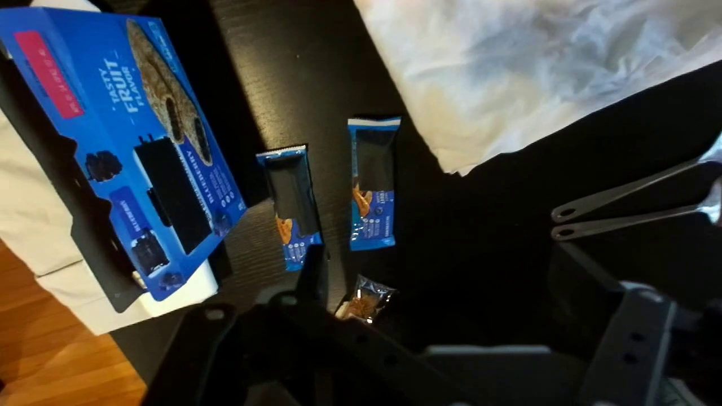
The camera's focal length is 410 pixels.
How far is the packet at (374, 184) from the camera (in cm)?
44.5
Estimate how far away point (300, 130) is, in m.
0.42
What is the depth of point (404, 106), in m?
0.41
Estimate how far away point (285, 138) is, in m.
0.42
